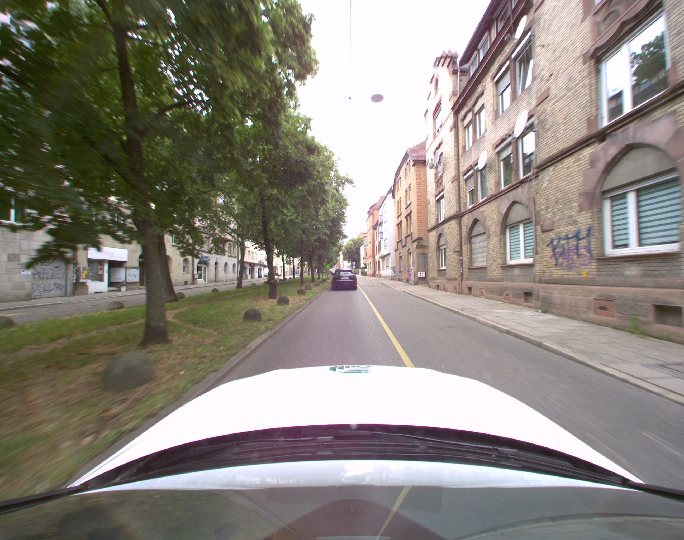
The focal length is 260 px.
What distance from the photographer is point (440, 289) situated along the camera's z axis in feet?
58.1

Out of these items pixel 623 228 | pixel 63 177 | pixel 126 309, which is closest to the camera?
pixel 63 177

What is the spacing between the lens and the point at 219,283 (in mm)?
34410

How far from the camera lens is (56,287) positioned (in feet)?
54.4

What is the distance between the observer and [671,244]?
526 centimetres

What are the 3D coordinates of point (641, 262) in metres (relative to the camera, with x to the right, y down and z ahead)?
(6.49, -0.14, 5.63)

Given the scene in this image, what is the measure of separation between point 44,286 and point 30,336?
51.2ft

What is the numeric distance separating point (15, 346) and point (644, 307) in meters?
12.8

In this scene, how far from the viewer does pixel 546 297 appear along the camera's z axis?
8236 mm

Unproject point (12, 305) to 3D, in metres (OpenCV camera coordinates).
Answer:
(-16.62, 1.83, 12.74)

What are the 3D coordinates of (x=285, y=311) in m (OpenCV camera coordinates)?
(-2.08, 1.42, 8.68)

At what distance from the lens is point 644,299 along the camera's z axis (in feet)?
18.0

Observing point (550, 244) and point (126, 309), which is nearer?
point (550, 244)

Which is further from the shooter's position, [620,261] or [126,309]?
[126,309]

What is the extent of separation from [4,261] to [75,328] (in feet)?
45.8

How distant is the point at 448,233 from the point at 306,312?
1116 centimetres

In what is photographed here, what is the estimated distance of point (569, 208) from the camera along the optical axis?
7418 millimetres

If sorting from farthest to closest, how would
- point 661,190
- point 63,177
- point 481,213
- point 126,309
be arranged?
point 481,213 → point 126,309 → point 661,190 → point 63,177

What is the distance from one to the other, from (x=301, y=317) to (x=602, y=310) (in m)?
8.10

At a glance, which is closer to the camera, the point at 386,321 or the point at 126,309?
the point at 386,321

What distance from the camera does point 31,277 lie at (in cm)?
1494

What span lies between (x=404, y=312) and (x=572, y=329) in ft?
14.6

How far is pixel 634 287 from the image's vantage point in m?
5.71
